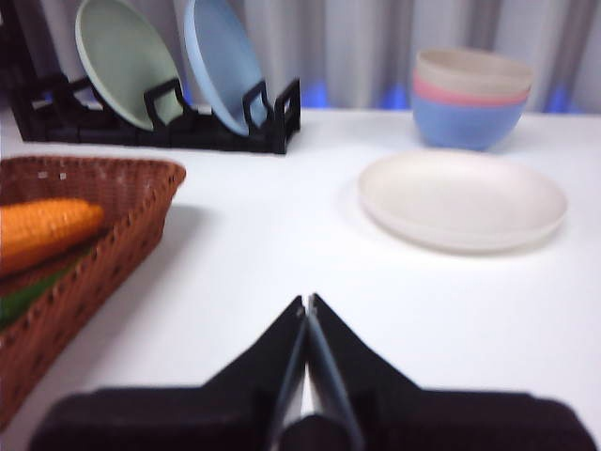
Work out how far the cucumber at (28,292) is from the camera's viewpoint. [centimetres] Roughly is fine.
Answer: 27 centimeters
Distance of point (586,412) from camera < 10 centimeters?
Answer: No
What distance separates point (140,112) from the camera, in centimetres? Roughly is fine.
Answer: 59 centimeters
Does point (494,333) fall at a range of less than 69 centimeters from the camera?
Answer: Yes
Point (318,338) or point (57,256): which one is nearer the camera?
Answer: Point (318,338)
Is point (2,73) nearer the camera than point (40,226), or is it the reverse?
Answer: Point (40,226)
